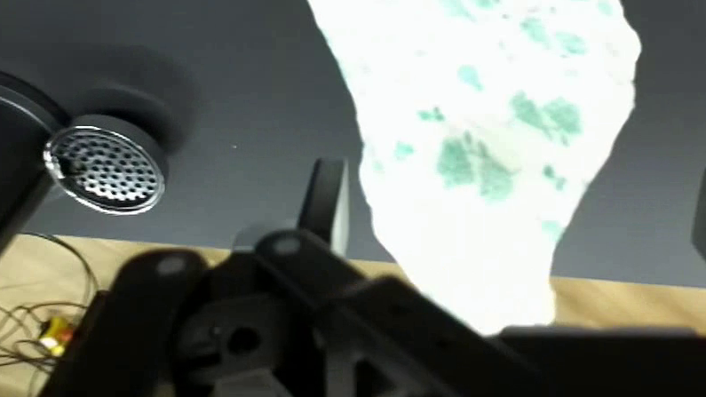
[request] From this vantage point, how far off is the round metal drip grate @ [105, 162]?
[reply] Maybe 50.0 cm.
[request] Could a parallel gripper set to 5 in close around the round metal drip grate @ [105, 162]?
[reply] Yep
